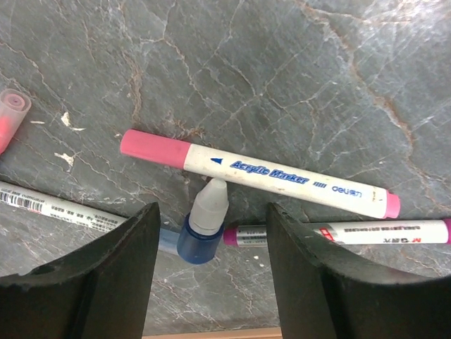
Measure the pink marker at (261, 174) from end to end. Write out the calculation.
Physical span ≈ 12.3 cm
Opposite edges: (121, 142), (399, 207)
Span in the image = √((399 - 121)² + (207 - 142)²) = 285 px
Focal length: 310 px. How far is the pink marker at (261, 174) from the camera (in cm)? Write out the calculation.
Distance from the camera = focal length · physical span / span in the image = 310 · 12.3 / 285 = 13.4 cm
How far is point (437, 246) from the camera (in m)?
0.144
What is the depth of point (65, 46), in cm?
12.4
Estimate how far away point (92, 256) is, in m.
0.083
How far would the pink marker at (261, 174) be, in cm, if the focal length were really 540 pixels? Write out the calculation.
Distance from the camera = focal length · physical span / span in the image = 540 · 12.3 / 285 = 23.3 cm
